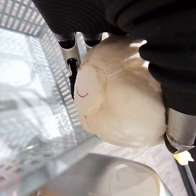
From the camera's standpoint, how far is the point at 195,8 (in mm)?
38

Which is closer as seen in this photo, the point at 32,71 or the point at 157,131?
the point at 157,131

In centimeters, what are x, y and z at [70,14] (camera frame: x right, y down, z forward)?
(-1.5, -4.8, 7.4)

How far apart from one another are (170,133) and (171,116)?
0.017 meters

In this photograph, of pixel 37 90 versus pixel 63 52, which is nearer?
pixel 63 52

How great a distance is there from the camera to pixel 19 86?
32.5 centimetres

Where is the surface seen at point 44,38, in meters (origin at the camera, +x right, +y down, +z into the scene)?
(-0.157, -0.175, 0.386)

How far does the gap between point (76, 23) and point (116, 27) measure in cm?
2.6

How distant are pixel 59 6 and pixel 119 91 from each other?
0.061 meters

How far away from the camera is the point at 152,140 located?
95 mm

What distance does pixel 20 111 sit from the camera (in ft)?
1.013

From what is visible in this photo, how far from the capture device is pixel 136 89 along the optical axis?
0.086m

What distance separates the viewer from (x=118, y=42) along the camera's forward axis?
94mm

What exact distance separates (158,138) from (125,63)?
65mm

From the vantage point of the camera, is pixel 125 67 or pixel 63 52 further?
pixel 63 52

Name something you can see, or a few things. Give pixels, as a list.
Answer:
- mesh wall (23, 81)

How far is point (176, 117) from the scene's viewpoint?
76 millimetres

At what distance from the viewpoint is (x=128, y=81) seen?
3.47 inches
